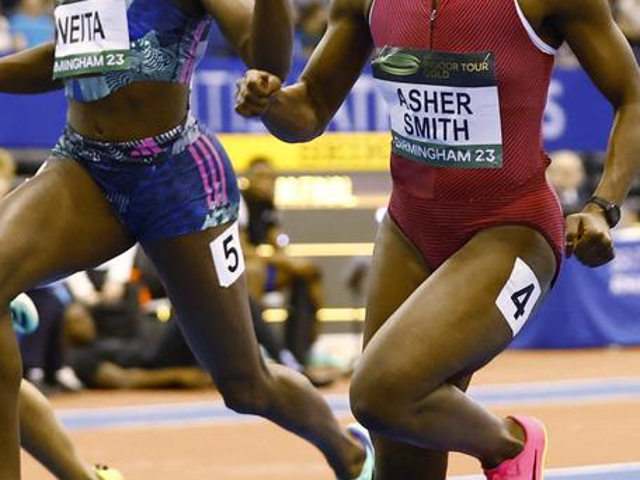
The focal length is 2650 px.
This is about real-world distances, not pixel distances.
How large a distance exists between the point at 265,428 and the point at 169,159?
873 centimetres

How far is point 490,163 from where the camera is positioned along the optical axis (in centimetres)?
634

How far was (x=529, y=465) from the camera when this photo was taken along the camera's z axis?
20.7 feet

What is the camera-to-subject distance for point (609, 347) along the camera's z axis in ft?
81.4

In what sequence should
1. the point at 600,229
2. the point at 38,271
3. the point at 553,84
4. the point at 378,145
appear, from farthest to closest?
the point at 553,84 → the point at 378,145 → the point at 38,271 → the point at 600,229

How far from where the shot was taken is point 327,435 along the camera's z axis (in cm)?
850

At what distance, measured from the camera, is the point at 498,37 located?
249 inches

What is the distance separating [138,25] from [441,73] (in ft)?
5.01

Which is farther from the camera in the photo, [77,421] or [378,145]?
[378,145]

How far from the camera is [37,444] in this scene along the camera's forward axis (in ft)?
27.2

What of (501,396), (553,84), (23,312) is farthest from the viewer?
(553,84)

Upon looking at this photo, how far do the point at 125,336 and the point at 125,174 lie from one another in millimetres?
12212

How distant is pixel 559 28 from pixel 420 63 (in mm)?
339

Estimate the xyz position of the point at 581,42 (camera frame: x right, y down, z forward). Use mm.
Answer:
(617, -466, 6315)

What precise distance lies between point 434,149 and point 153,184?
1.50 metres

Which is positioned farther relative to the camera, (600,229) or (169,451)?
(169,451)

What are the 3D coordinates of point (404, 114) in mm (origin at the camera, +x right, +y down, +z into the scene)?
(205, -304, 6438)

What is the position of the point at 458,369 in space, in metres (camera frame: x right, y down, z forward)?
(0.32, 0.30, 6.14)

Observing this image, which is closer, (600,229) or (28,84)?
(600,229)

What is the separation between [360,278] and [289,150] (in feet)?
4.19

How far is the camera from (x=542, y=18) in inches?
249

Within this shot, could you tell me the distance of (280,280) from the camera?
65.6ft

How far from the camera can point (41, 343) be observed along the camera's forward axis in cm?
1871
